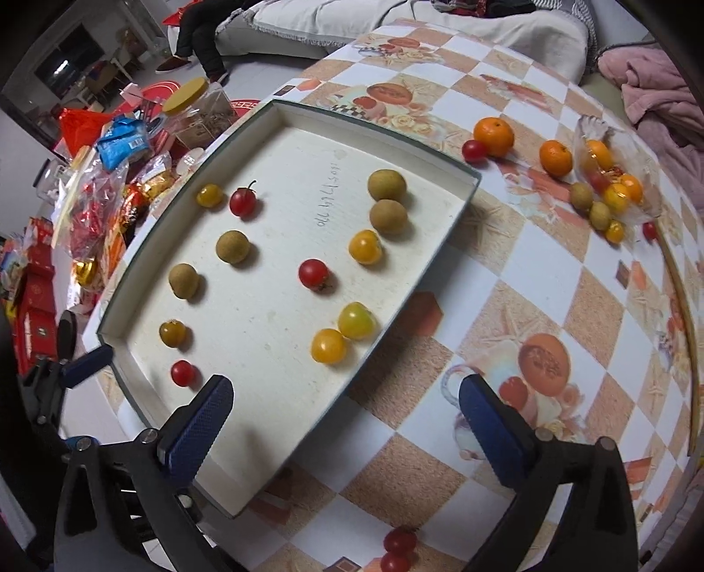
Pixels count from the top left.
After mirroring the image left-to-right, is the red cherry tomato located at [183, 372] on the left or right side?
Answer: Right.
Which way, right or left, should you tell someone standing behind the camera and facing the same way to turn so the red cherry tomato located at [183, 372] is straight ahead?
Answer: Left.
